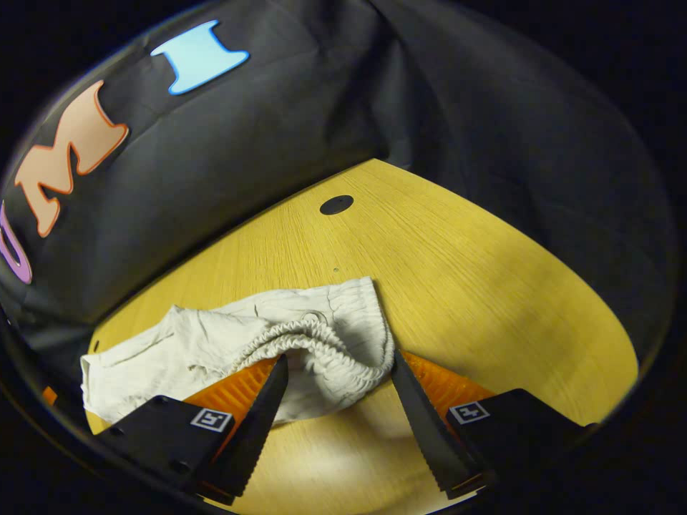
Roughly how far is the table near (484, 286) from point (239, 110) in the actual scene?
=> approximately 403 mm
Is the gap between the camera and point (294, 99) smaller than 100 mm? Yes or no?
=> no
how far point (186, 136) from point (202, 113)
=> approximately 49 mm
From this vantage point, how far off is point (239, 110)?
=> approximately 253 mm
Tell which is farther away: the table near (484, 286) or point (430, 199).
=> point (430, 199)
